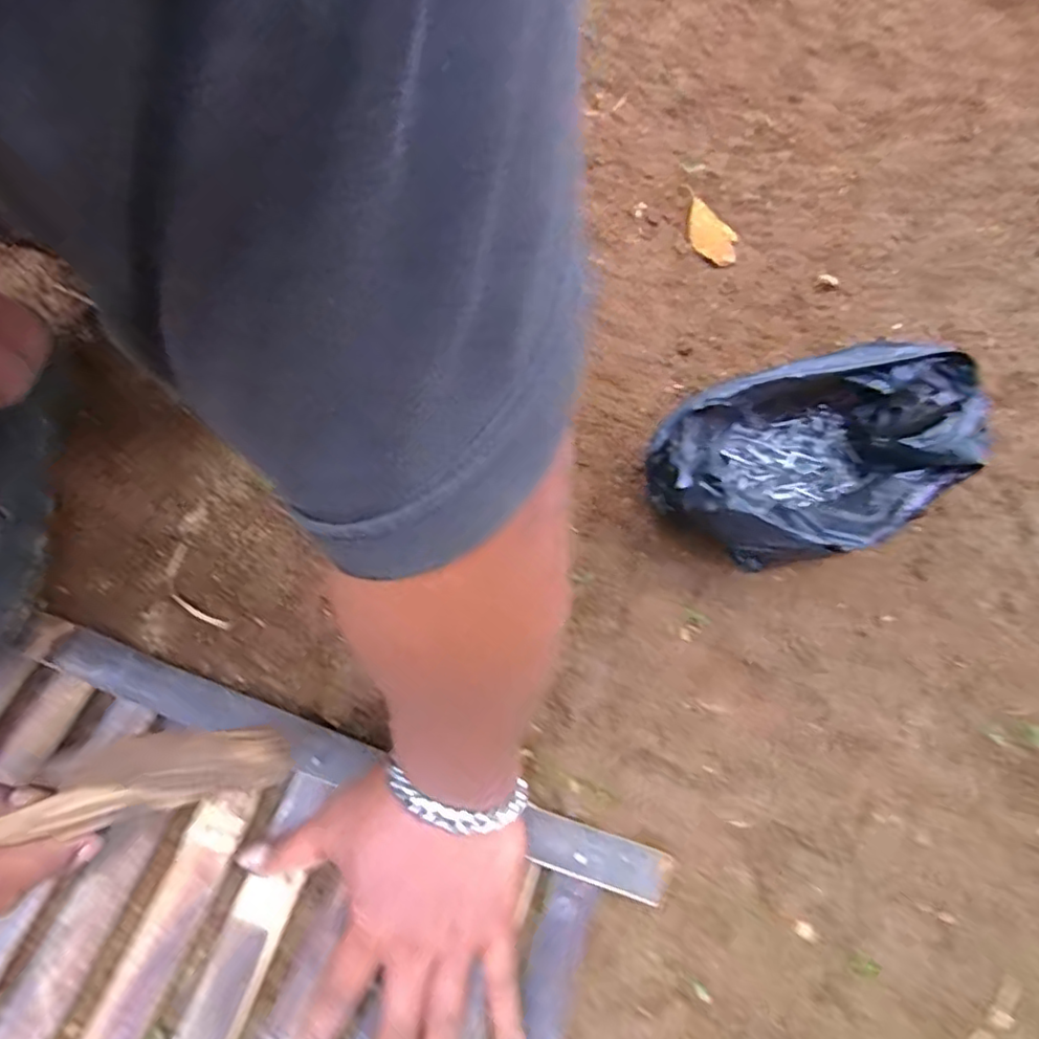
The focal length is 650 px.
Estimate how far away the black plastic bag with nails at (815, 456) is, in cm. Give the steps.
Opposite edges: (648, 497), (989, 408)
Real size ≈ 23.4 cm
Apparent size = √((989 - 648)² + (497 - 408)²) = 352 px
Distance from the camera = focal length × real size / apparent size = 650 × 23.4 / 352 = 43.2 cm
